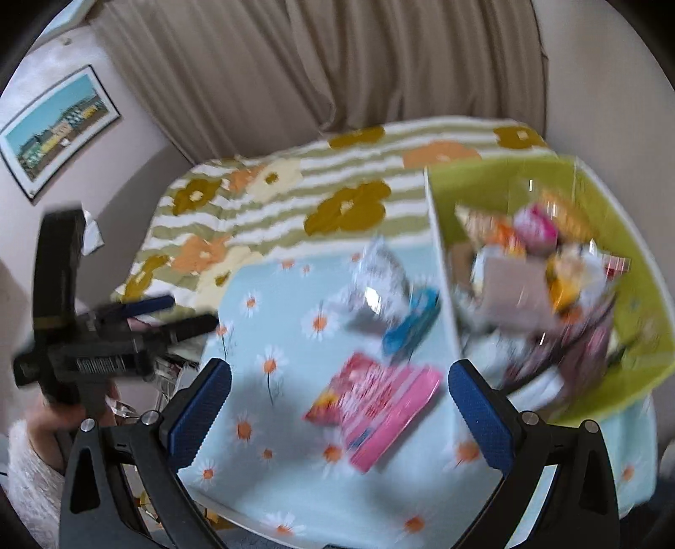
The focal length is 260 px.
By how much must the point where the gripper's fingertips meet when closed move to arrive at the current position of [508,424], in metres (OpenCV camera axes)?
(0.053, 0.008, -0.069)

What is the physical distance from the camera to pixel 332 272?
1.366 ft

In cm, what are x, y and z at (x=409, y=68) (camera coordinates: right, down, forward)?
(34.3, -106.0, 89.8)

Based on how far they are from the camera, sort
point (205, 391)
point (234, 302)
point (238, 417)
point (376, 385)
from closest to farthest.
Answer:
point (205, 391), point (376, 385), point (238, 417), point (234, 302)

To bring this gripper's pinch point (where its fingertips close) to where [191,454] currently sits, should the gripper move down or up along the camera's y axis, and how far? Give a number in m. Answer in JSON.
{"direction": "down", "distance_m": 0.021}

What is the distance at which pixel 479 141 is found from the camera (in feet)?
2.481

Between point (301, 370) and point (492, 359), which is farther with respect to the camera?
point (301, 370)

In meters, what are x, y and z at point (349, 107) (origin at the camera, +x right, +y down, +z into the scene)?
(0.054, -0.939, 1.136)

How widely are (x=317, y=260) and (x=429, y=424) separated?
31.2 cm

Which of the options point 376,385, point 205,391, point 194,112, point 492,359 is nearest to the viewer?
point 205,391

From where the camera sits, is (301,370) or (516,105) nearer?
(301,370)

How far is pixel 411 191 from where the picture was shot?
0.730 meters

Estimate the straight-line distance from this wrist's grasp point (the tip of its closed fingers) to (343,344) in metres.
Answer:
0.211

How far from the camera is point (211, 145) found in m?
1.322

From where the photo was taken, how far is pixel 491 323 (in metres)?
0.188

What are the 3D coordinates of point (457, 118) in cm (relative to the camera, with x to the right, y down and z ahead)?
(51.5, -73.1, 87.7)

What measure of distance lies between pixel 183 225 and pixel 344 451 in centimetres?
111.7

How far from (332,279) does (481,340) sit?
0.258 meters

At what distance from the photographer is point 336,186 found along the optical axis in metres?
0.866

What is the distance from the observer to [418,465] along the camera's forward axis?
21.7 centimetres

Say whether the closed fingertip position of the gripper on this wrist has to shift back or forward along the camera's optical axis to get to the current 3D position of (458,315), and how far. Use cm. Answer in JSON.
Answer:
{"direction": "forward", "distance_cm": 8.4}

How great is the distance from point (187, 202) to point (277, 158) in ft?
1.640

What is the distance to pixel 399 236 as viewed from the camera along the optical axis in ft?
2.128

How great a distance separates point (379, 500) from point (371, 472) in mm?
36

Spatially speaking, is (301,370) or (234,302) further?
(234,302)

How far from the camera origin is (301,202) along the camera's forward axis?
2.882 ft

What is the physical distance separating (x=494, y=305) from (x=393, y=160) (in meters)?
0.821
